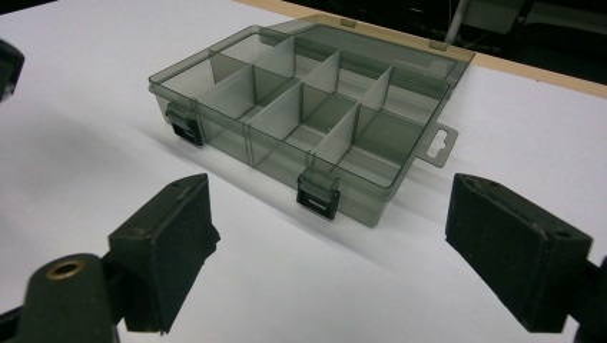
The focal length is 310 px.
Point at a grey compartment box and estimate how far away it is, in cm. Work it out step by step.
Pixel: (312, 97)
Edges: (158, 73), (452, 148)
Apparent size = √((452 - 158)² + (148 - 73)²) = 303 px
Actual size ≈ 22.2 cm
Distance = focal length × actual size / apparent size = 310 × 22.2 / 303 = 22.7 cm
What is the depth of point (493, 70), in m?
0.336
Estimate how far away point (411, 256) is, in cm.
18.4
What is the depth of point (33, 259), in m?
0.175
